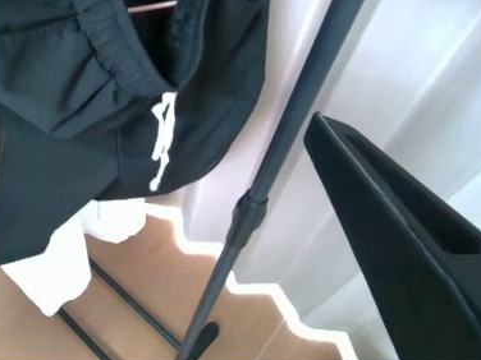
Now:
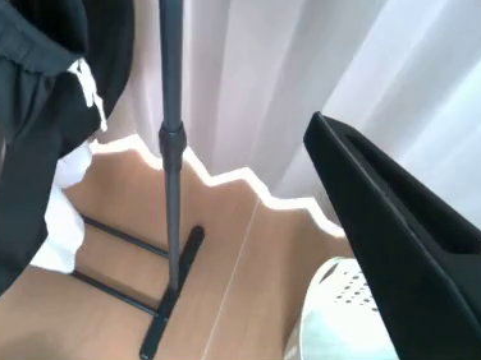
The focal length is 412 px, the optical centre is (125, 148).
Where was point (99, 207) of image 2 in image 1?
[118, 265]
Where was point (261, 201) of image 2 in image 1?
[286, 322]
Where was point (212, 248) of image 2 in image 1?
[222, 353]
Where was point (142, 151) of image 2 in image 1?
[177, 229]
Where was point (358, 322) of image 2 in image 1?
out of view
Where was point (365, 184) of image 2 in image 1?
on the gripper
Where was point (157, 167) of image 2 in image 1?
[188, 252]
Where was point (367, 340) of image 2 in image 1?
out of view
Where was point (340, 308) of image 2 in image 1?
out of view
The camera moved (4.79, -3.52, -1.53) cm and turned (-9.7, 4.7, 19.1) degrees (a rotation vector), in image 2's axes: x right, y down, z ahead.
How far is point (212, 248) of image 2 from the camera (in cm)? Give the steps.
Match in image 1: (222, 353)
Lens distortion: small
Corrected for the turn = (222, 353) rotated by (9.7, -4.7, -19.1) degrees = (229, 237)
Shift in x = 229 - 212 = 17 px
Pixels from centre = 229 - 125 = 104 px
Depth = (focal length * move right - pixels from centre * move ahead) / shift = (412 * 4.79 - 104 * (-1.53)) / 17 = (1973.48 - (-159.12)) / 17 = 2132.6 / 17 = 125.4 cm
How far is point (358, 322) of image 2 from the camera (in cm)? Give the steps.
Match in image 1: out of view, so can't triangulate
Estimated depth: about 105.1 cm
